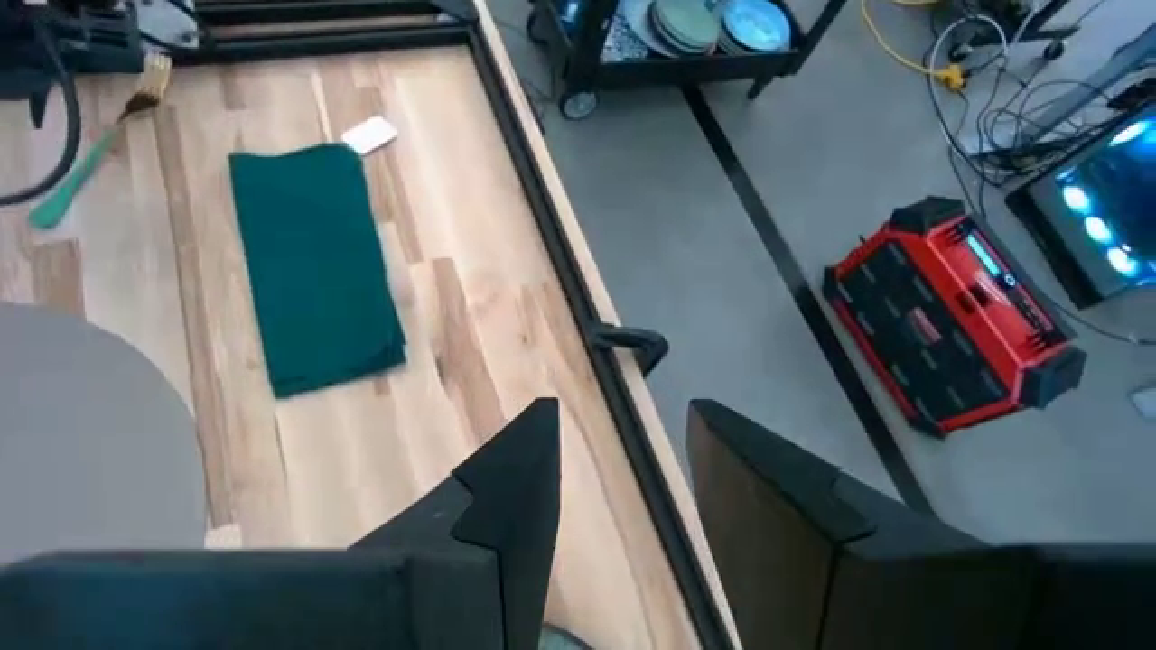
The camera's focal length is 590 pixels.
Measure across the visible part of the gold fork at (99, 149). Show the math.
True span: about 20.3 cm
Endpoints: (41, 228), (168, 58)
Apparent span = sqrt((168 - 41)^2 + (228 - 58)^2) = 212 px
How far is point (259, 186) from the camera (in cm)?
56.1
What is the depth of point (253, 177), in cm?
56.4
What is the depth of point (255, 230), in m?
0.545
